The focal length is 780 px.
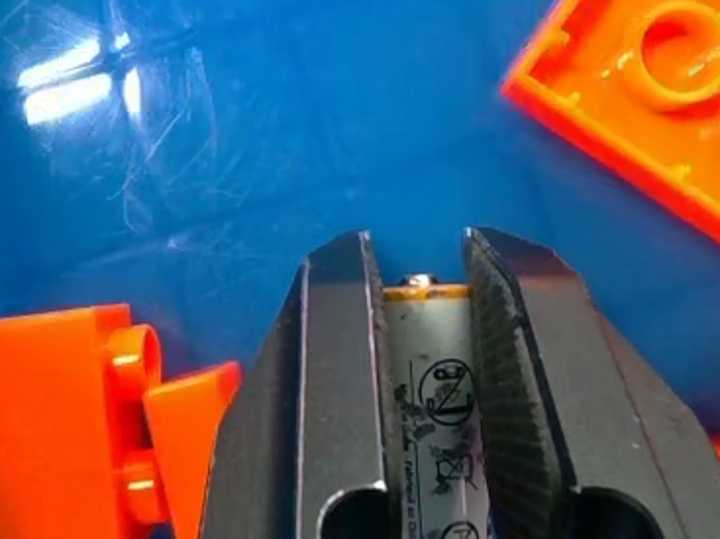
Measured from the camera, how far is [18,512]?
91 mm

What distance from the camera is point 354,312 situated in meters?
0.079

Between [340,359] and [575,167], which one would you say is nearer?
[340,359]

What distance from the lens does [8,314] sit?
10.7 cm

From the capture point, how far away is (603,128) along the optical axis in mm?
101

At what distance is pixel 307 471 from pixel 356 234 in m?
0.038

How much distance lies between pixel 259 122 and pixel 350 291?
3.9cm

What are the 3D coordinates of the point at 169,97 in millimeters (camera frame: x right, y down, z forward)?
(-28, -25, 110)

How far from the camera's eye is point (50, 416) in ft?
0.301

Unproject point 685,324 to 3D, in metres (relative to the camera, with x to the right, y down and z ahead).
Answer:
(0.045, 0.007, 0.111)

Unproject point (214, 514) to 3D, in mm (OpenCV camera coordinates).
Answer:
(-12, 20, 63)

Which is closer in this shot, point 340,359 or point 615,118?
point 340,359

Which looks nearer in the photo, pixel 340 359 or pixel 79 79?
pixel 340 359

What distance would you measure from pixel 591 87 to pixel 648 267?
27 millimetres

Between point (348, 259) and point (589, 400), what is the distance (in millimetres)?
33

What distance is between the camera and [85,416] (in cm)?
9.2

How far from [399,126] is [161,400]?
0.051 metres

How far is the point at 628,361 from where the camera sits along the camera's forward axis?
2.89 inches

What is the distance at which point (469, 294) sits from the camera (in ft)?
0.315

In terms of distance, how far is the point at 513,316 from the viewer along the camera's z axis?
7.8cm

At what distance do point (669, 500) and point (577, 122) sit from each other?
0.174 feet
